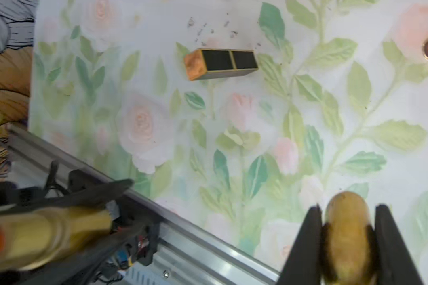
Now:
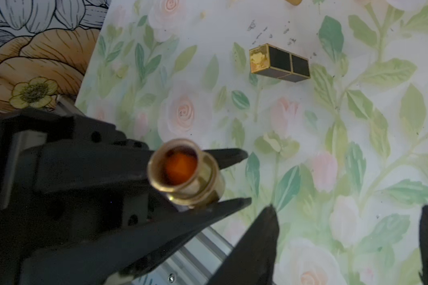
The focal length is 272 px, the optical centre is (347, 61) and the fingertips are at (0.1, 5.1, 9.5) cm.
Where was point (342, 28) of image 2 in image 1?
[281, 13]
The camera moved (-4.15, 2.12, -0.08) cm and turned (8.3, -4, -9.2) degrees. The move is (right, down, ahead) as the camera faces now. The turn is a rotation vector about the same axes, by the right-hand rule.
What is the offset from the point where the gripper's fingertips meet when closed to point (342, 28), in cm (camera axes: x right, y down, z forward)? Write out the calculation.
Match in image 1: (281, 13)
Lens distortion: small
Corrected for the turn = (281, 13) rotated by (-8.3, 4, 9.2) degrees = (307, 45)
Parallax in x = 307 - 342 = -35 px
Pixels from centre = 307 - 347 = -40 px
Depth = (focal length * move right - pixels from centre * move ahead) / parallax = (272 * (-4.15) - (-40) * (-0.08)) / (-35) = (-1128.8 - 3.2) / (-35) = -1132 / (-35) = 32.3 cm
Right of the camera: about -0.6 cm
Down from the camera: about -3.7 cm
From the fingertips = (right, down, depth) - fingertips = (-0.6, -3.7, 32.3) - (0.1, 5.1, 9.5) = (-0.7, -8.8, 22.8) cm
If I closed now, would that point be between the fingertips? no
